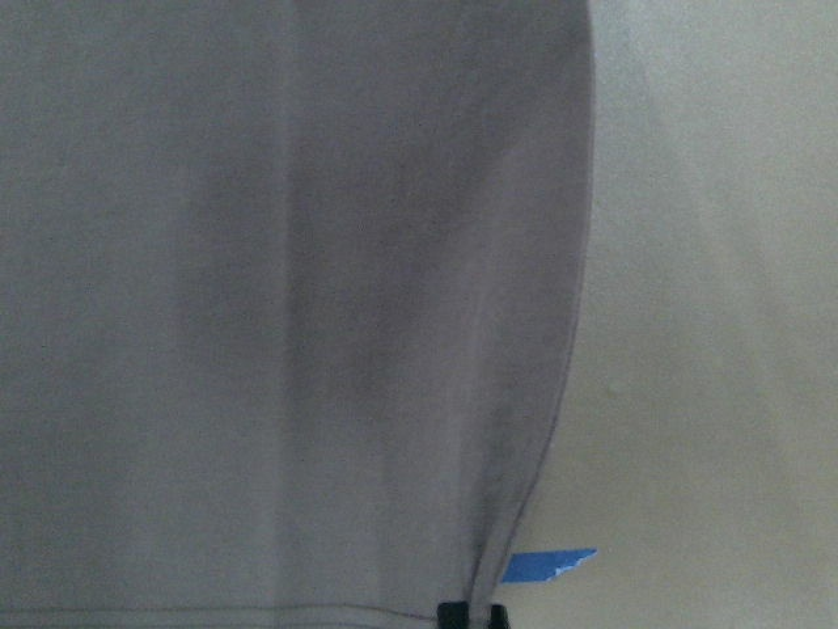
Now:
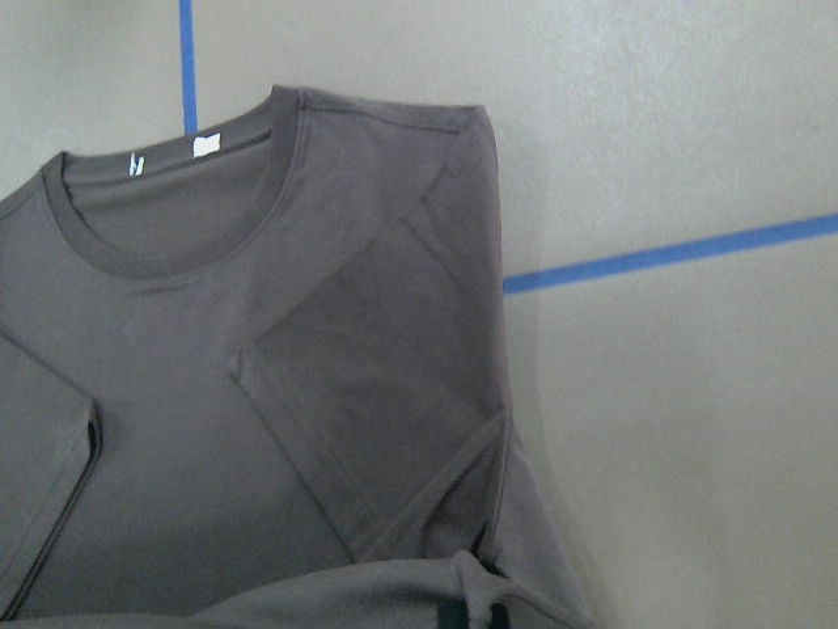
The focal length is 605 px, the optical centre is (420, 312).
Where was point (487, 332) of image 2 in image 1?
out of view
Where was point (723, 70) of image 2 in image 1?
out of view
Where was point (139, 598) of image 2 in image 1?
out of view
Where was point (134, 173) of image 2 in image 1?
out of view
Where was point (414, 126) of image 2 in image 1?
out of view
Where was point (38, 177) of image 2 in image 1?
out of view
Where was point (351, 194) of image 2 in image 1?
out of view
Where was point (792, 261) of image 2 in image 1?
out of view
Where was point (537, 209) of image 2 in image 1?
out of view
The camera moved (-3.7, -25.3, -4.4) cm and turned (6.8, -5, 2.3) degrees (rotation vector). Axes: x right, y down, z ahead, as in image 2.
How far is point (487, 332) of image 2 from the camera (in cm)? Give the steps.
In image 1: out of view, so can't triangulate
Depth ≈ 32.7 cm
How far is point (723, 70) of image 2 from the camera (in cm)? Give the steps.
In image 1: out of view, so can't triangulate
Depth ≈ 33.2 cm
